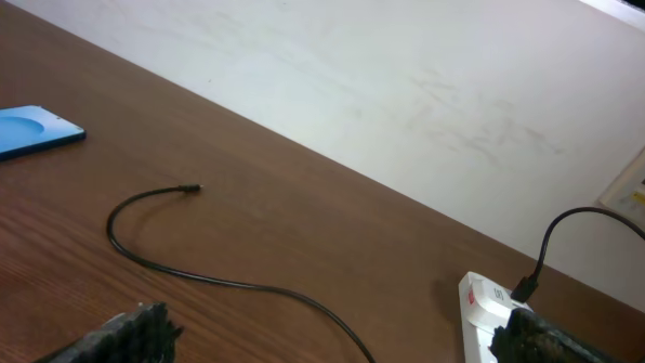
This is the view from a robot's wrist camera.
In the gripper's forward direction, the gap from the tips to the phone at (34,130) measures twenty-nine centimetres.
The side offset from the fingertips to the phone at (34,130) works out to thirty-three centimetres left.
